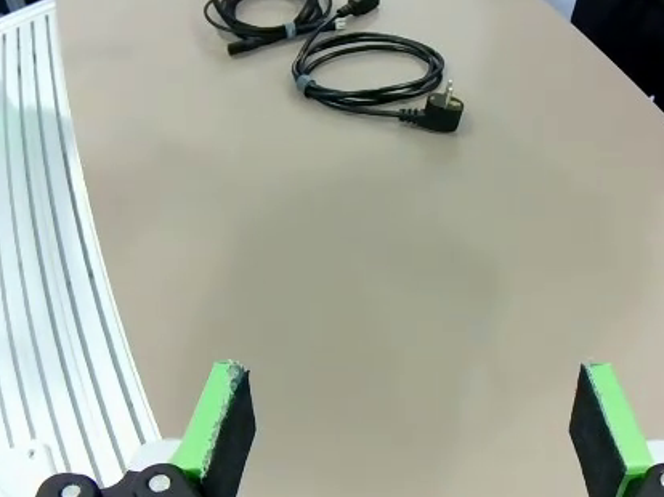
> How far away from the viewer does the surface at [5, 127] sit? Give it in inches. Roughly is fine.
31 inches
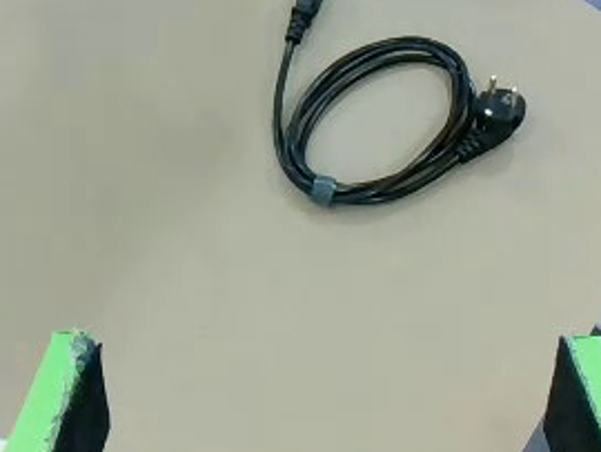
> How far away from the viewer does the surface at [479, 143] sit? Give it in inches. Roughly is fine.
21 inches
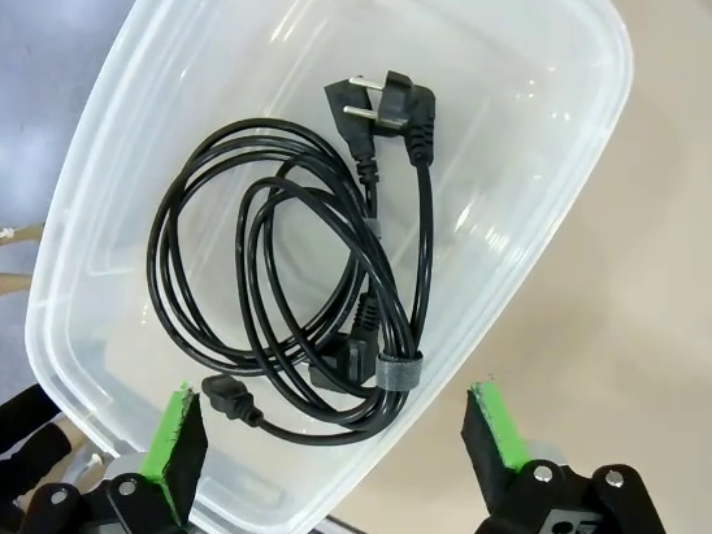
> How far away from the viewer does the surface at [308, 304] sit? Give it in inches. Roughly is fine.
12 inches
